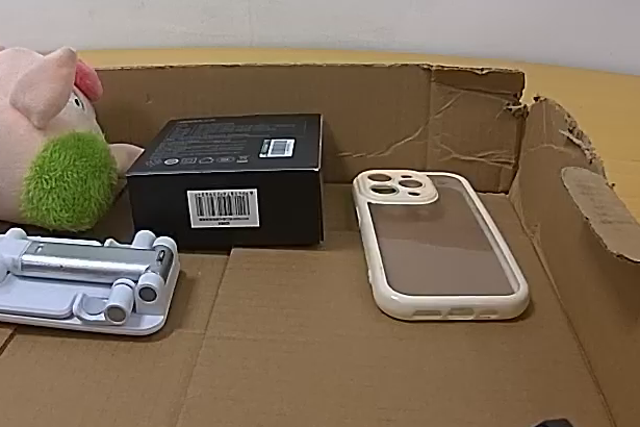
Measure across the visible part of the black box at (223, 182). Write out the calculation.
Physical size ≈ 10.2 cm
Edges: (124, 186), (321, 180)
Size in the image = sqrt((321 - 124)^2 + (186 - 180)^2) = 197 px
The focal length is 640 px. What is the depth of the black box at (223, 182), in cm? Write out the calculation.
Depth = focal length * physical size / size in the image = 640 * 10.2 / 197 = 33.1 cm
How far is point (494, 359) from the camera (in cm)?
25.0
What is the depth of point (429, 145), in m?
0.401
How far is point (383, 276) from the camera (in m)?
0.291
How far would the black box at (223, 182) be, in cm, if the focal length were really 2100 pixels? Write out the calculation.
Depth = focal length * physical size / size in the image = 2100 * 10.2 / 197 = 108.7 cm
